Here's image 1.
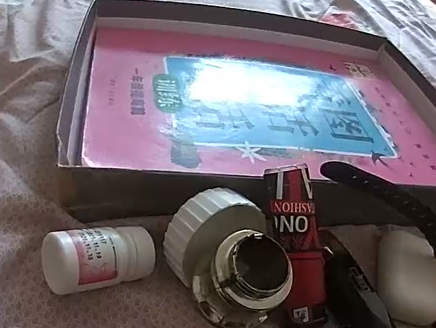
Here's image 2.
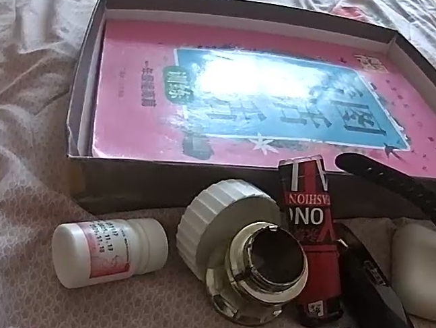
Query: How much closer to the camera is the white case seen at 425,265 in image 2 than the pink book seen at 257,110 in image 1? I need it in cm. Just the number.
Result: 8
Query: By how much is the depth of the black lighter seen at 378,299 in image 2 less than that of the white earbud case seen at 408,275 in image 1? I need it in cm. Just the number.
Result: 3
